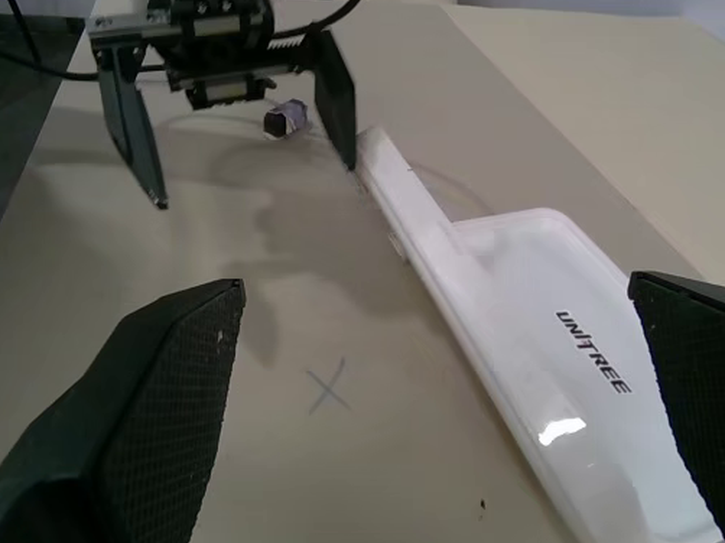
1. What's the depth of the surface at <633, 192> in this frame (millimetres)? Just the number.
399
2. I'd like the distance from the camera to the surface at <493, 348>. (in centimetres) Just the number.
23
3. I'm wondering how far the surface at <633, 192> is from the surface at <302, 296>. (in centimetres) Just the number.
26
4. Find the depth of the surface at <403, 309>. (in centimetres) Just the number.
28
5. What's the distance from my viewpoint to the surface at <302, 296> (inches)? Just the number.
11
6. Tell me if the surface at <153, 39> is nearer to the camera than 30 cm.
Yes
